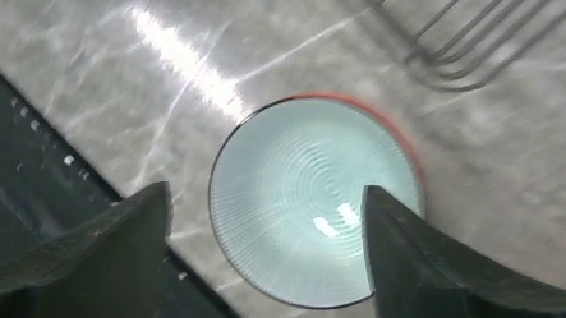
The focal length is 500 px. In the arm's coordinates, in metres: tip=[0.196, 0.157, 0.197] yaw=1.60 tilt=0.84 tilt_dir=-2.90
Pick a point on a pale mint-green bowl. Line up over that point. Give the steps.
Pale mint-green bowl: at (293, 170)
Going straight down, the gripper lands at: (334, 150)
Gap right in the image ≈ -0.023 m
Gap up in the image ≈ -0.012 m
Image right, in the arm's axes = (cos(yaw), sin(yaw)) = (cos(1.60), sin(1.60)) = (-0.029, 1.000)
Image up, in the arm's axes = (-sin(yaw), cos(yaw)) = (-1.000, -0.029)
Move = gap right × image right + gap up × image up = -0.023 × (-0.029, 1.000) + (-0.012) × (-1.000, -0.029) = (0.013, -0.023) m
New position = tip + move = (0.196, 0.157) + (0.013, -0.023) = (0.209, 0.134) m
Distance to move = √(0.013² + (-0.023)²) = 0.026 m
Lined up to begin with (within 0.02 m)? 0.026 ≥ 0.02, so no
